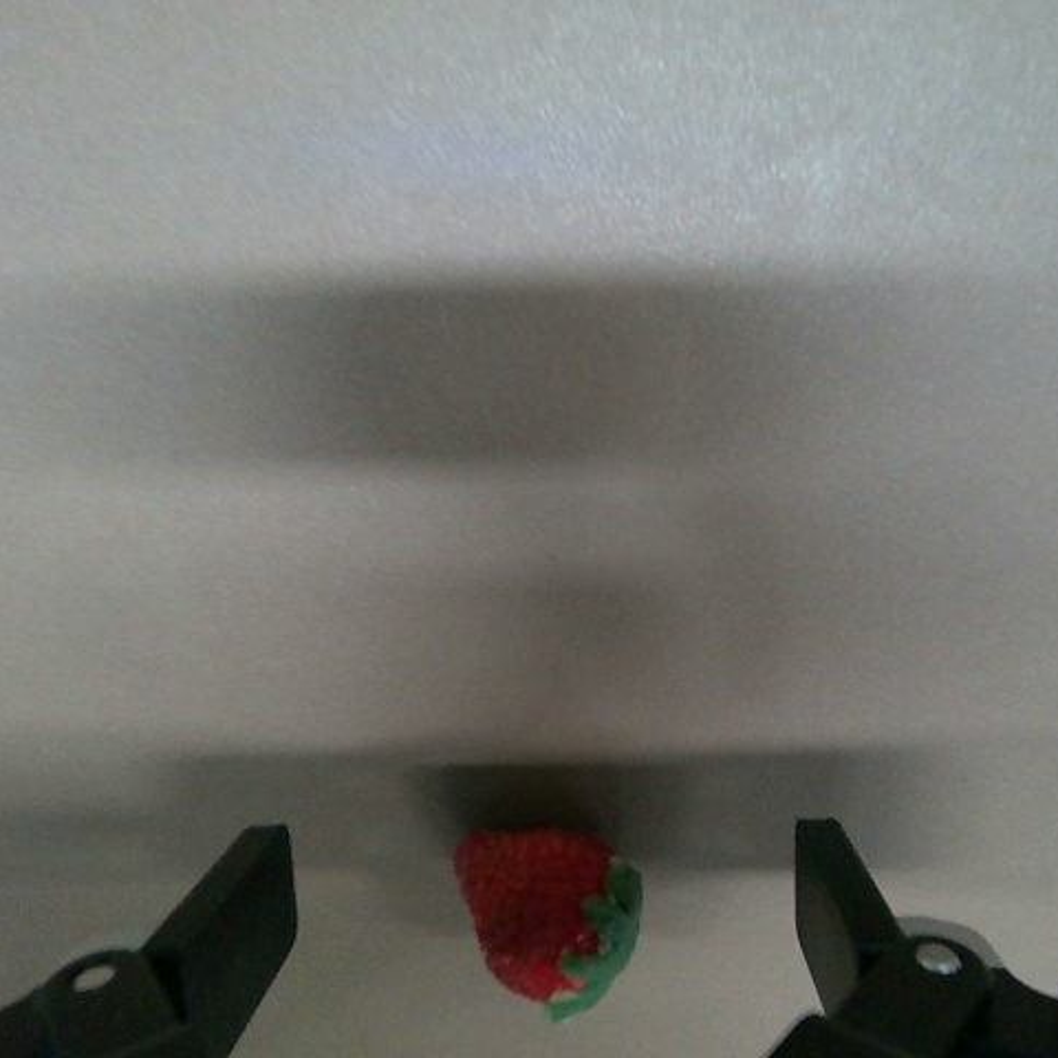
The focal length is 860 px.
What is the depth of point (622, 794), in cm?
16.4
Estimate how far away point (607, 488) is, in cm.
14.4
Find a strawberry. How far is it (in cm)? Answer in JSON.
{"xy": [549, 898], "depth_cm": 15.3}
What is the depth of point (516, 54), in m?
0.123
